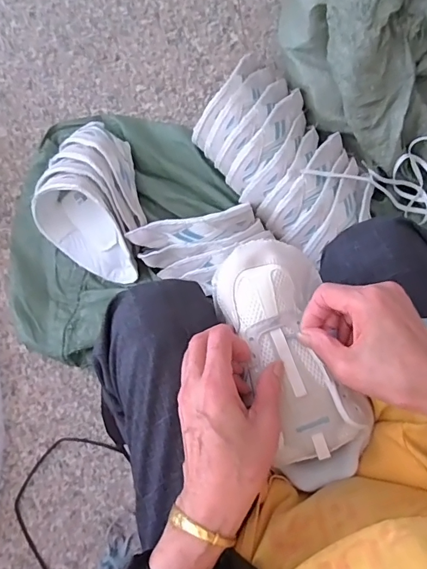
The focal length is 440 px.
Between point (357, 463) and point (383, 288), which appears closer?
point (383, 288)

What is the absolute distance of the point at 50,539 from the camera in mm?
768

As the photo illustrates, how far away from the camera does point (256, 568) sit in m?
0.34

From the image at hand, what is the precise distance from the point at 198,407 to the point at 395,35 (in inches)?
26.98

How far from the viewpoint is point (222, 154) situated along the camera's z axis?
2.553 ft

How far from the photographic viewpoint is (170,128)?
88.1 centimetres

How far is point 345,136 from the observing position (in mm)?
777

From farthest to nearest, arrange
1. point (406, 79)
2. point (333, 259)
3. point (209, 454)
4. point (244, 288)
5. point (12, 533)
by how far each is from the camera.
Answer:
point (12, 533)
point (406, 79)
point (333, 259)
point (244, 288)
point (209, 454)

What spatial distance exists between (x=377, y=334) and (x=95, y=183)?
1.911 ft

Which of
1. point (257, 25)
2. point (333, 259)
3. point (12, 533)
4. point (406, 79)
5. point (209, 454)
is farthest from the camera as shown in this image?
point (257, 25)

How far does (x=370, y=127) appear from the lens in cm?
73.3

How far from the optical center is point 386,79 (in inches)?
27.68

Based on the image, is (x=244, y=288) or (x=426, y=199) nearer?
(x=244, y=288)

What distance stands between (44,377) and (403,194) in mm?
745

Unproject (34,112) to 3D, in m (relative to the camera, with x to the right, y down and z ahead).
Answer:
(-0.367, -0.355, 0.926)

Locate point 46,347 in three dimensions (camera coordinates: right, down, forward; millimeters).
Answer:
(-292, 110, 789)

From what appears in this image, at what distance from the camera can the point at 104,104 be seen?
0.92 metres

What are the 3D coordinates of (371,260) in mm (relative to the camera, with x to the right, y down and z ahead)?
(145, -22, 390)

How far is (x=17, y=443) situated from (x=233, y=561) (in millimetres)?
594

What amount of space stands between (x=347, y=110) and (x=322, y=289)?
0.50 metres

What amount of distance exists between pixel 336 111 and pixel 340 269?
464 millimetres

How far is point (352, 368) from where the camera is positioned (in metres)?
0.32

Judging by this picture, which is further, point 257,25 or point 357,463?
point 257,25
